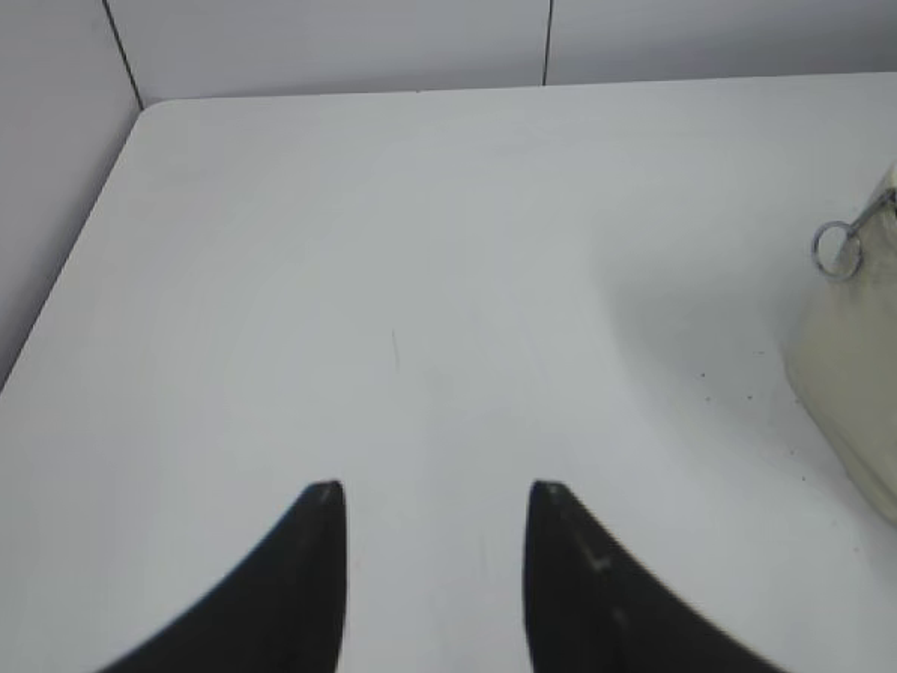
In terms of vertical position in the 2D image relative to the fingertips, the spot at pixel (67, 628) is further down.
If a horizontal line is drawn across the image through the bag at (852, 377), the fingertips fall below it.
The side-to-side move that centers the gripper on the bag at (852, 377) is 8.7 inches to the right.
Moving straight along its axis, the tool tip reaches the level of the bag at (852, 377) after 10.1 inches.
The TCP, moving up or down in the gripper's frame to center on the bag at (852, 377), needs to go 3.3 inches down.
